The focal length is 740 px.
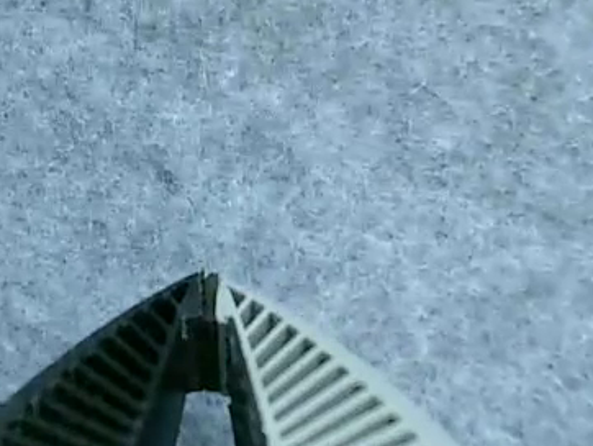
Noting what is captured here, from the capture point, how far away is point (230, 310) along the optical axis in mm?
124

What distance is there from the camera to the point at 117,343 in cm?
11.1

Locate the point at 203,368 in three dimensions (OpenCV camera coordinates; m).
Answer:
(-0.016, 0.025, 0.126)

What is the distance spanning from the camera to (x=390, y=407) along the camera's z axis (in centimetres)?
9.8

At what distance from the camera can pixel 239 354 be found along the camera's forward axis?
0.372 ft

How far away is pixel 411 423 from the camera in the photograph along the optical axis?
9.5cm

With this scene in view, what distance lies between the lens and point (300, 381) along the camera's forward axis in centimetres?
10.4

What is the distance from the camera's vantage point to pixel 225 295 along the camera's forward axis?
128 millimetres

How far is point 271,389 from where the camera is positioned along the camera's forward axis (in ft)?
0.336

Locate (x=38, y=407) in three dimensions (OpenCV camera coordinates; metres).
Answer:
(-0.034, 0.024, 0.096)

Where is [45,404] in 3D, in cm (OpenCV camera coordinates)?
(-3.3, 2.4, 9.6)

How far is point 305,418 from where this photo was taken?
3.85 inches
